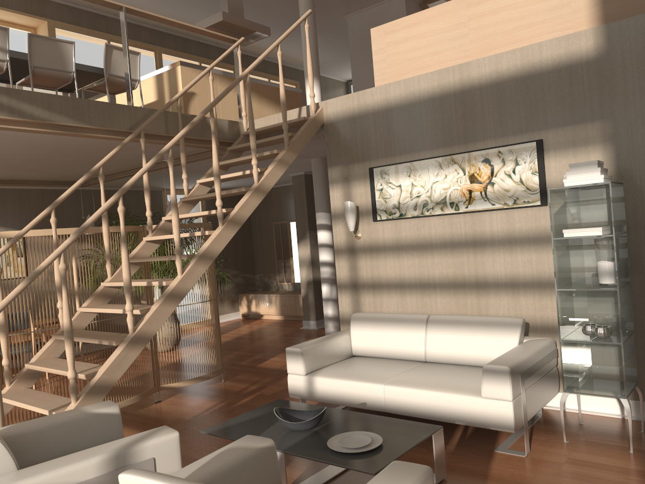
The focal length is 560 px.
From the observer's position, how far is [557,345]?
4.13 m

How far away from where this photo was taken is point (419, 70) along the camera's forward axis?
491 centimetres

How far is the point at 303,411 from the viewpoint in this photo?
337 centimetres

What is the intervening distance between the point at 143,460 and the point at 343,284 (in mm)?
3102

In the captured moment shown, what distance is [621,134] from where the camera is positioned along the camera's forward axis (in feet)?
12.4

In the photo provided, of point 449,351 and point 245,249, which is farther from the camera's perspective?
point 245,249

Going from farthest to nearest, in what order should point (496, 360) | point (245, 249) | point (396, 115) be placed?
point (245, 249) > point (396, 115) > point (496, 360)

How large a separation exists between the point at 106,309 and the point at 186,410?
1.31m

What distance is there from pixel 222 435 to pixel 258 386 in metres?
2.19

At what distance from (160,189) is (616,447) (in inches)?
301

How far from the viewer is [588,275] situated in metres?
3.71

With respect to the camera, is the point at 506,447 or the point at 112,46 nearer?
the point at 506,447

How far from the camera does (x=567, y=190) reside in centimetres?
372

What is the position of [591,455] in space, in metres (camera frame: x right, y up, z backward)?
(1.59, -1.26, -3.30)

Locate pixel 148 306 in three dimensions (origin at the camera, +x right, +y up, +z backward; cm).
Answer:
(-123, -46, -397)

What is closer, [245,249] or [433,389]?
[433,389]

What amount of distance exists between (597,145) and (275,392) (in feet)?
11.1

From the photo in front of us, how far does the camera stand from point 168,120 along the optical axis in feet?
17.2

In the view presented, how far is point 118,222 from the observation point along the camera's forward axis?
746 cm

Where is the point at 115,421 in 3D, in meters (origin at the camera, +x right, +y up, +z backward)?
(-1.14, -0.98, -3.07)

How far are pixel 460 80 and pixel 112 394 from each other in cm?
441

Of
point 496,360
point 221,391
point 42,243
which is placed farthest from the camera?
point 42,243

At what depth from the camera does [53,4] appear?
315 inches
